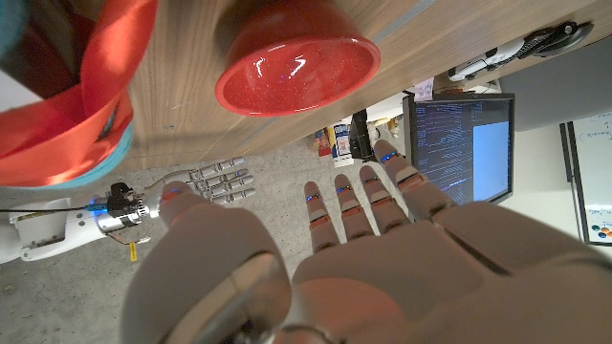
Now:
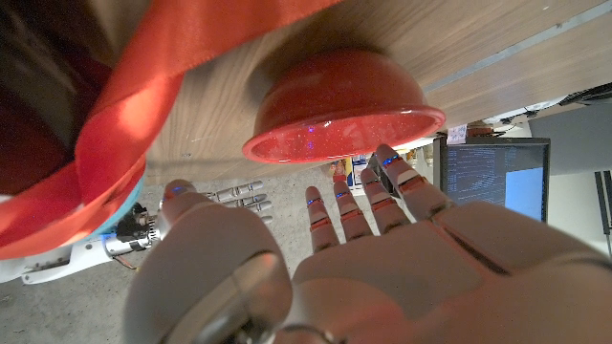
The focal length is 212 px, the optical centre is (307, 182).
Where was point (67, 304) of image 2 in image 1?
[70, 288]
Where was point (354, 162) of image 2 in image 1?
[337, 134]
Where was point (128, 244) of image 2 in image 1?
[119, 219]
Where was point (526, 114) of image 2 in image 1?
[486, 68]
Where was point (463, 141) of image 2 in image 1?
[430, 98]
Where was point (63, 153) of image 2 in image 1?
[70, 75]
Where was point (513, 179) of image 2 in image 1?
[481, 133]
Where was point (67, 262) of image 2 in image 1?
[62, 239]
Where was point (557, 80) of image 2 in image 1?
[492, 25]
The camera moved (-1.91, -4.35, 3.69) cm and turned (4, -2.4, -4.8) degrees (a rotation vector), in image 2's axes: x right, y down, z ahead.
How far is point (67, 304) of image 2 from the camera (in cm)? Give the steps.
Same point in image 1: (70, 288)
Lens distortion: small, but non-square pixels can throw off triangulation
Depth ≈ 59.9 cm
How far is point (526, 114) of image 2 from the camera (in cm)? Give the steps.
Same point in image 1: (486, 68)
Lens distortion: small, but non-square pixels can throw off triangulation
Depth ≈ 52.6 cm
